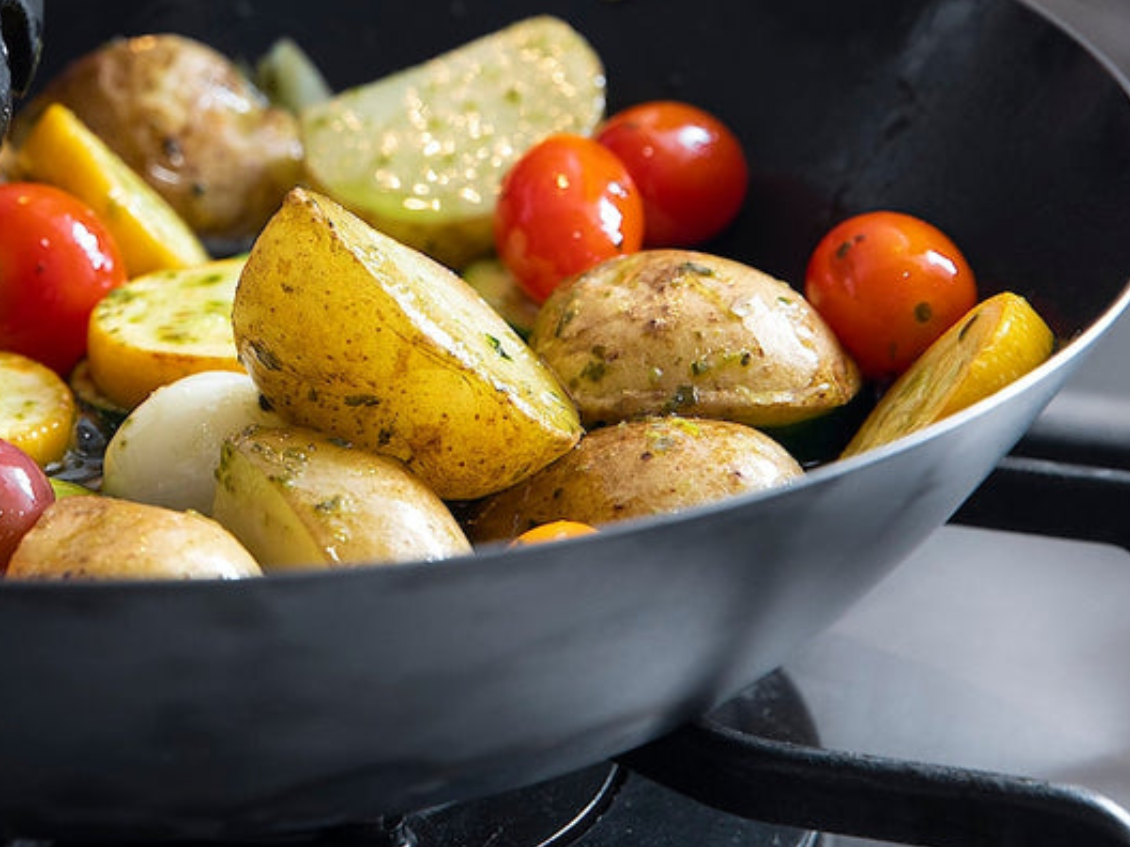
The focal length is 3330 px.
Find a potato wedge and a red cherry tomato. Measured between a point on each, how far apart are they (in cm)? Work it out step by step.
Potato wedge: pixel (394, 353), depth ≈ 44.8 cm
Red cherry tomato: pixel (37, 272), depth ≈ 53.0 cm
Offset in the image plane ≈ 5.3 cm
Depth offset = 53.0 − 44.8 = 8.2 cm
Straight-line distance = √(offset in the image plane² + depth offset²) = √(5.3² + 8.2²) = 9.8 cm
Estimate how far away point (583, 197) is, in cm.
52.8
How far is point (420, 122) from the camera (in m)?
0.569
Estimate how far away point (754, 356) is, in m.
0.485
